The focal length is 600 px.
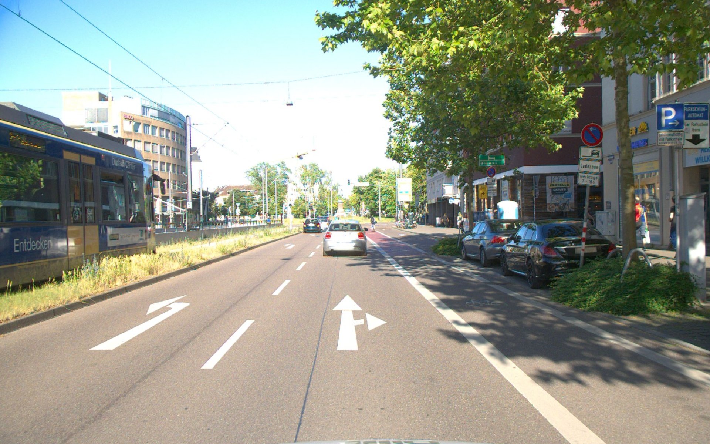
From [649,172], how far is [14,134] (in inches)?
831

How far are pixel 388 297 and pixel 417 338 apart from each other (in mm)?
3947

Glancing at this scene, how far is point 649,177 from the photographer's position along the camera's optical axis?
86.5ft

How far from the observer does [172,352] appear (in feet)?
21.6

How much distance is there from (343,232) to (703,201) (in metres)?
13.1

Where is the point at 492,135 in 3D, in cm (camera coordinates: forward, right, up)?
(2614, 573, 346)

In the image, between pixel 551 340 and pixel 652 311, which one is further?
pixel 652 311

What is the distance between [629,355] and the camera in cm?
675

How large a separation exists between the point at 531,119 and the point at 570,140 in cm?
1618

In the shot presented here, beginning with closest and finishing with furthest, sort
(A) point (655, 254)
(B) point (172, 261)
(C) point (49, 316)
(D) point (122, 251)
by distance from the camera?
(C) point (49, 316) → (A) point (655, 254) → (D) point (122, 251) → (B) point (172, 261)

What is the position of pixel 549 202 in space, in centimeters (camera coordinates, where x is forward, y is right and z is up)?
(3889, 1231, 100)

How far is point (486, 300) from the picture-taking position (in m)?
11.4

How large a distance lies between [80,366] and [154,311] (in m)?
3.45

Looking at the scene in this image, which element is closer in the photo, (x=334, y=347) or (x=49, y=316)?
(x=334, y=347)

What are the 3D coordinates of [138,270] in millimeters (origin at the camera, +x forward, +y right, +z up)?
(13867, -5168, -1156)

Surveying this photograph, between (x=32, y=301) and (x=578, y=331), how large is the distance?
25.8 feet

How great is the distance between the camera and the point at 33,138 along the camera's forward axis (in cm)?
1094

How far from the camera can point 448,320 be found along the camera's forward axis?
8.95 meters

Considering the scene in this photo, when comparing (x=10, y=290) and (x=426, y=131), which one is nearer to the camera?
(x=10, y=290)

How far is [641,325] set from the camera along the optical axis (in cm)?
860

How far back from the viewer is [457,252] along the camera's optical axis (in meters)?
24.2

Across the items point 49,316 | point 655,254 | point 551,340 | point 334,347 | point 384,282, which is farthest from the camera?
point 384,282

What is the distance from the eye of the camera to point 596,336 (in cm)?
776
